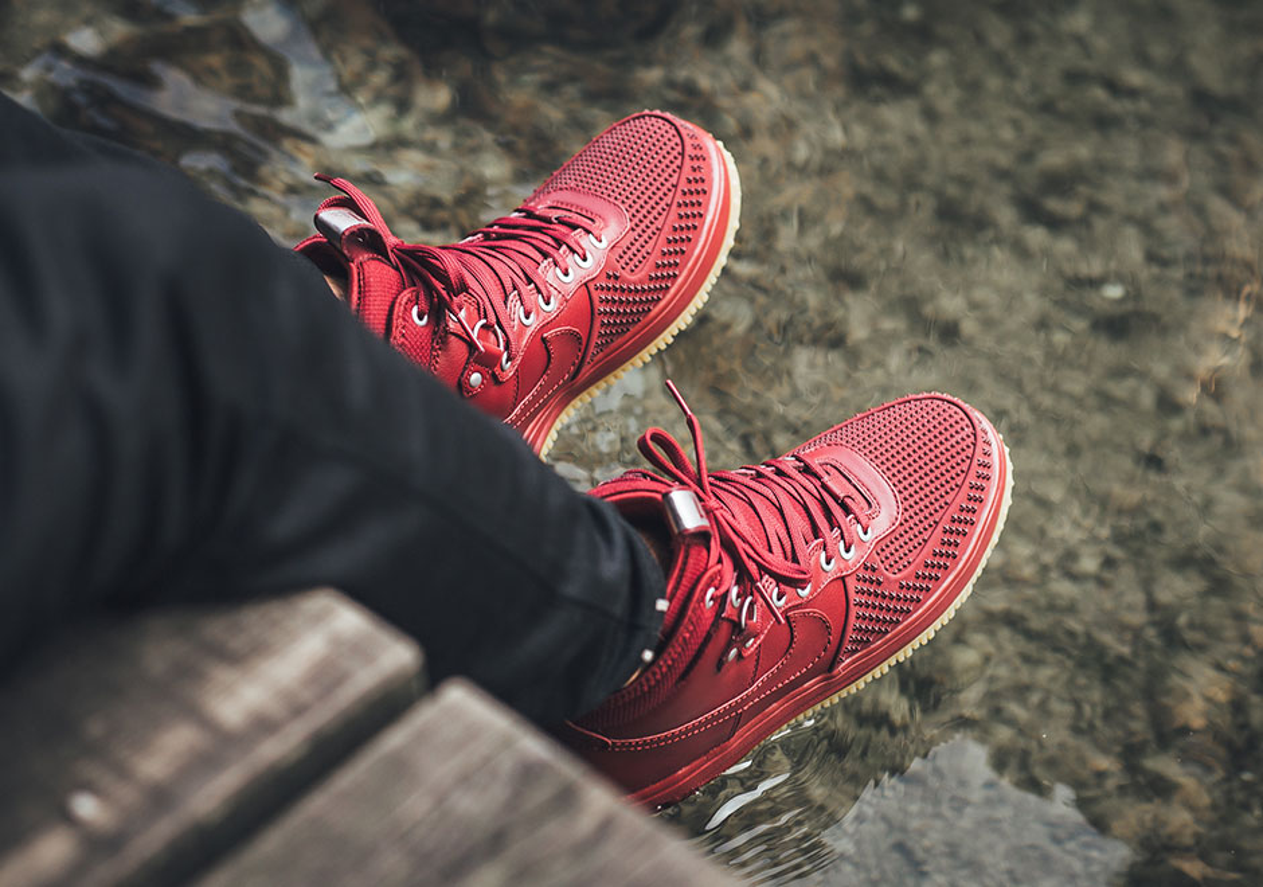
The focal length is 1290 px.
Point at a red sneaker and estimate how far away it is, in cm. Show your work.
Location: (793, 579)
Edges: (583, 757), (982, 418)
Size in pixels = √((982 − 583)² + (757 − 418)²) = 524 px
Physical size ≈ 26.4 cm
Distance from the camera = focal length × physical size / size in pixels = 1290 × 26.4 / 524 = 65.0 cm
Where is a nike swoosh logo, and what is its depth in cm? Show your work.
Location: (759, 688)
Edges: (612, 750), (832, 629)
Size in pixels = √((832 − 612)² + (750 − 629)²) = 251 px
Physical size ≈ 12.5 cm
Distance from the camera = focal length × physical size / size in pixels = 1290 × 12.5 / 251 = 64.2 cm
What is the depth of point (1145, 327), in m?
0.861
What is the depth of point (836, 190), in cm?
90.6
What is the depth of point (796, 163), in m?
0.910
